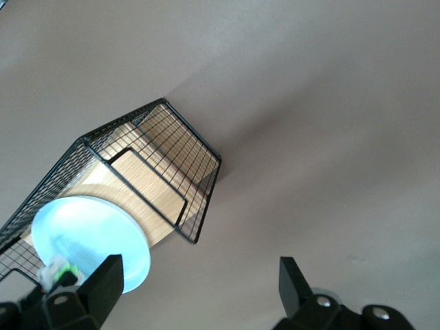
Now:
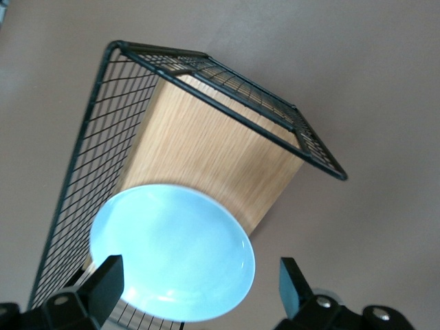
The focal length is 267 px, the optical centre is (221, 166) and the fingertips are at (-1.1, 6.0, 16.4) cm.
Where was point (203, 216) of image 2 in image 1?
[121, 227]
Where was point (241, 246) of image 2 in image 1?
[143, 254]
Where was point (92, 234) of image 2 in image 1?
[35, 219]
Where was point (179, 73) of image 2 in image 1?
[114, 159]
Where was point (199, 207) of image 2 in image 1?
[120, 221]
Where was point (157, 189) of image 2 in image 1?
[91, 203]
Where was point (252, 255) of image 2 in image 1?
[149, 262]
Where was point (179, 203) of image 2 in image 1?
[107, 216]
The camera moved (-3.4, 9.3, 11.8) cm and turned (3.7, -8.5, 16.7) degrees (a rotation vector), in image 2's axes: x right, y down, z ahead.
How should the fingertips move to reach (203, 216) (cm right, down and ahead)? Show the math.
In image 1: (121, 227)
Lens distortion: small
Corrected for the turn = (121, 227) rotated by (-3.7, 8.5, -16.7) degrees = (185, 263)
Parallax in y = 263 − 216 = 47 px
Pixels from centre = 263 − 166 = 97 px
Depth = (focal length × move down − pixels from centre × move ahead) / parallax = (267 × 9.3 − 97 × 11.8) / 47 = (2483.1 − 1144.6) / 47 = 1338.5 / 47 = 28.5 cm
Right of the camera = (x − centre x) × depth / focal length = (203 − 221) × 28.5 / 267 = -1.9 cm
Down from the camera = (y − centre y) × depth / focal length = (216 − 166) × 28.5 / 267 = 5.3 cm
Offset = (right, down, depth) − fingertips = (-1.9, 5.3, 28.5) − (-1.1, 6.0, 16.4) = (-0.8, -0.7, 12.1) cm
Is that point where the fingertips would close? no
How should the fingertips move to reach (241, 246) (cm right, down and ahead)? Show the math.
In image 1: (143, 254)
Lens distortion: small
Corrected for the turn = (143, 254) rotated by (-3.7, 8.5, -16.7) degrees = (213, 284)
Parallax in y = 284 − 246 = 38 px
Pixels from centre = 284 − 166 = 118 px
Depth = (focal length × move down − pixels from centre × move ahead) / parallax = (267 × 9.3 − 118 × 11.8) / 38 = (2483.1 − 1392.4) / 38 = 1090.7 / 38 = 28.7 cm
Right of the camera = (x − centre x) × depth / focal length = (241 − 221) × 28.7 / 267 = 2.1 cm
Down from the camera = (y − centre y) × depth / focal length = (246 − 166) × 28.7 / 267 = 8.6 cm
Offset = (right, down, depth) − fingertips = (2.1, 8.6, 28.7) − (-1.1, 6.0, 16.4) = (3.2, 2.6, 12.3) cm
Is that point where the fingertips would close? no
